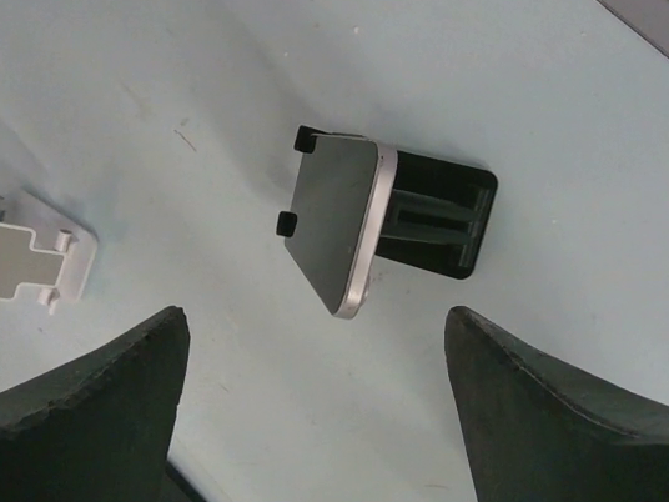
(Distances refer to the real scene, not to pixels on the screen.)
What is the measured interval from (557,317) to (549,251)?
0.134 feet

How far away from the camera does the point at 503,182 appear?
13.22 inches

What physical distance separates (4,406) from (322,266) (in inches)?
6.69

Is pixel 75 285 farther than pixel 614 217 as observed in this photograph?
Yes

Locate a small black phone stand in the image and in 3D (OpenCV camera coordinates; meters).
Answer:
[438, 215], at (0.058, -0.020, 0.304)

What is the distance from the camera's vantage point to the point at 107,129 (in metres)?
0.434

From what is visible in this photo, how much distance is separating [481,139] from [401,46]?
0.080 m

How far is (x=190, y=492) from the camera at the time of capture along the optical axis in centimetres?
43.1

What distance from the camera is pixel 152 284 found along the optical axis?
1.415ft

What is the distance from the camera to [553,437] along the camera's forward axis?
81mm

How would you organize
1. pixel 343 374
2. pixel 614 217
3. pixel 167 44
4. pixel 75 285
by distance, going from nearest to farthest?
pixel 614 217 < pixel 343 374 < pixel 167 44 < pixel 75 285

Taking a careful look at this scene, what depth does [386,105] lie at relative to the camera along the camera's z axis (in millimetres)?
356

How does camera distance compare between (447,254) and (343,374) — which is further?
(343,374)

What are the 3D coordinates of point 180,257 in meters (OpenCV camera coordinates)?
(-0.122, 0.005, 0.420)

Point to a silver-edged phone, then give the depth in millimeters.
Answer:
[341,220], 230 millimeters

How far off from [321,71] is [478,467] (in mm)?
305

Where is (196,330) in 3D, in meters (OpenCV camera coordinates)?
(-0.109, 0.063, 0.421)

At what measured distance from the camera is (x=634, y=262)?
0.316 m

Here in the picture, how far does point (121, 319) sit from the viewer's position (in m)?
0.445
